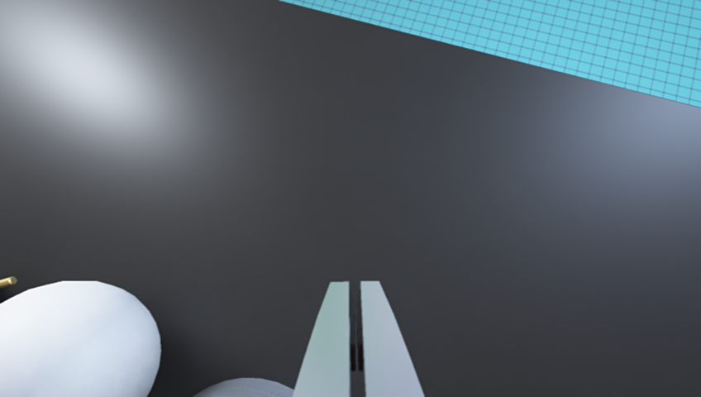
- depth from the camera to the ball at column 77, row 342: 12.5 cm
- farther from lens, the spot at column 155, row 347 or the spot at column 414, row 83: The spot at column 414, row 83
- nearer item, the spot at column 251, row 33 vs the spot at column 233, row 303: The spot at column 233, row 303
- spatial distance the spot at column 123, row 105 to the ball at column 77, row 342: 15.2 cm
